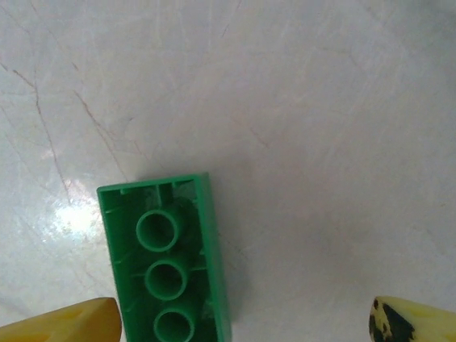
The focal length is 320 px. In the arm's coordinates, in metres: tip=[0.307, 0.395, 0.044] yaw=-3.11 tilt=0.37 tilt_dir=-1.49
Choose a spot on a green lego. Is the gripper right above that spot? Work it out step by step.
Green lego: pixel (159, 222)
Spot straight below the gripper: (245, 280)
Error right in the picture ≈ -0.029 m
Error up in the picture ≈ 0.024 m
Picture right, in the arm's axes = (cos(yaw), sin(yaw)) = (cos(-3.11), sin(-3.11)) = (-1.000, -0.032)
Picture up, in the arm's axes = (-sin(yaw), cos(yaw)) = (0.032, -1.000)
Move = error right × picture right + error up × picture up = -0.029 × (-1.000, -0.032) + 0.024 × (0.032, -1.000) = (0.030, -0.023) m
Target = tip + move = (0.307, 0.395) + (0.030, -0.023) = (0.337, 0.372) m
Length of the move = √(0.030² + (-0.023)²) = 0.038 m
Lined up (within 0.02 m)? 0.038 ≥ 0.02, so no
